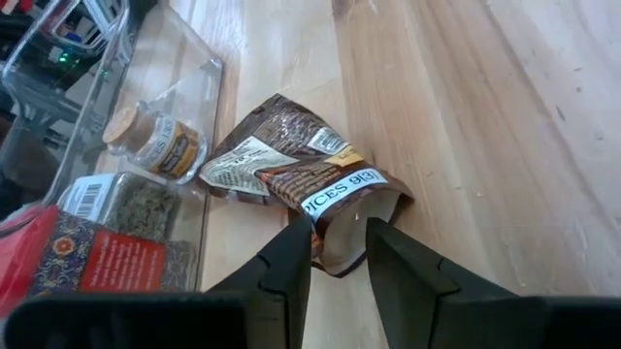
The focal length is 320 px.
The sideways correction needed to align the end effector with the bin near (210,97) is 0.09m left.
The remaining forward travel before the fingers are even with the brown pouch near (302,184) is 0.02m.
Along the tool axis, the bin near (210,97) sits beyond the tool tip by 0.17m.
